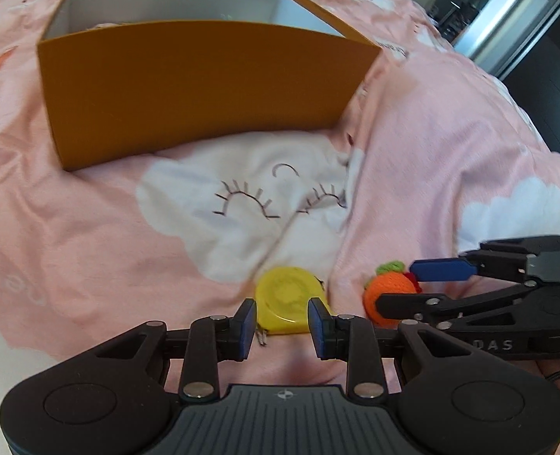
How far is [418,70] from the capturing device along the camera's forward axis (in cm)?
30.9

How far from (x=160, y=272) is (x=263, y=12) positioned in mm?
391

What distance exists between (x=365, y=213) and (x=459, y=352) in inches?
8.22

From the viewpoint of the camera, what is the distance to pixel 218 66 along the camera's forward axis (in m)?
0.19

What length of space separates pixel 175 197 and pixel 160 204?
0.01 m

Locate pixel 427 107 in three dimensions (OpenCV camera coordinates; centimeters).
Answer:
(15.9, -13.2, 26.5)

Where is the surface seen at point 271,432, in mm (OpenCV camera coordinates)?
(-2, 40, 47)

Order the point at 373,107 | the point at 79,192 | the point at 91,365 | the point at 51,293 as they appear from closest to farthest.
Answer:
the point at 91,365 < the point at 51,293 < the point at 79,192 < the point at 373,107

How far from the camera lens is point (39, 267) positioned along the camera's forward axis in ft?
0.49

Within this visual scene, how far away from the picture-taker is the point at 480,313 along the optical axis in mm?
116

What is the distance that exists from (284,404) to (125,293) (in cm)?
15.4

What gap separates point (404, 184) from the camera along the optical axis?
0.889ft

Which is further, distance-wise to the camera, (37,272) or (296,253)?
(296,253)

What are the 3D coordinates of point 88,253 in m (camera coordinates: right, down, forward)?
(-0.133, 0.017, 0.169)

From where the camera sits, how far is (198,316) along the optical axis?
184 mm

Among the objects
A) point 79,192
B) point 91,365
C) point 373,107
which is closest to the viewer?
point 91,365

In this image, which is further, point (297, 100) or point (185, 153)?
point (297, 100)

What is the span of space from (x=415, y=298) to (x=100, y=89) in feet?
0.81

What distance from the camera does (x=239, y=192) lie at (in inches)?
9.20

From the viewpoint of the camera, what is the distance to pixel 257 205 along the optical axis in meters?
0.24

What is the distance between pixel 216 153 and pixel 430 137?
0.21 m

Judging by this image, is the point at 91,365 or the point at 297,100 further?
the point at 297,100

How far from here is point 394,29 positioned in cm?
62.9
